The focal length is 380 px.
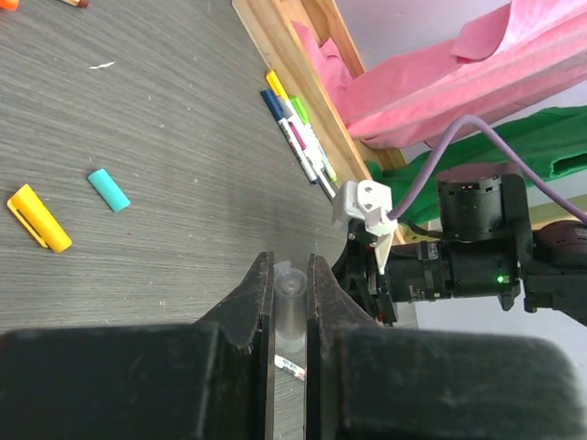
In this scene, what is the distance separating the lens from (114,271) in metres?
0.253

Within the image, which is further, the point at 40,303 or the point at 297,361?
the point at 297,361

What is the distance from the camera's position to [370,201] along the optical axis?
1.016 feet

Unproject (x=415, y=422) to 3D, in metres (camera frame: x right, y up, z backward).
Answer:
(0.010, -0.016, -0.030)

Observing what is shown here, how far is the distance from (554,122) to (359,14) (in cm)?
40.3

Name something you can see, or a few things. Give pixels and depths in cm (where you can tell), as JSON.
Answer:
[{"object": "yellow cap", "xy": [38, 217], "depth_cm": 21.2}, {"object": "teal cap", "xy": [109, 190], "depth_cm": 25.4}, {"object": "clear pen cap", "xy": [292, 310]}]

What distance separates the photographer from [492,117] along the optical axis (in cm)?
68.1

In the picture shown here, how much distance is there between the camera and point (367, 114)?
1.780 ft

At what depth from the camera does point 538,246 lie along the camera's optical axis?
0.321 meters

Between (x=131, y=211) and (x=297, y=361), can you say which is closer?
(x=131, y=211)

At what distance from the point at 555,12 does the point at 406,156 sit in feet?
1.535

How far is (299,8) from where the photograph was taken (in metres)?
0.619

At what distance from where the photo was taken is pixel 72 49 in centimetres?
26.5

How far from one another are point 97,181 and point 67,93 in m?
0.064

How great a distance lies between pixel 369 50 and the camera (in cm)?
79.6

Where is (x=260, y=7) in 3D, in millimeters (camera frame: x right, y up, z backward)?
(-40, 256, -450)

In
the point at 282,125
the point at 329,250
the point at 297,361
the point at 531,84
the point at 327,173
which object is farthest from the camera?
the point at 531,84

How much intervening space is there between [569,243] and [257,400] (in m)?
0.322
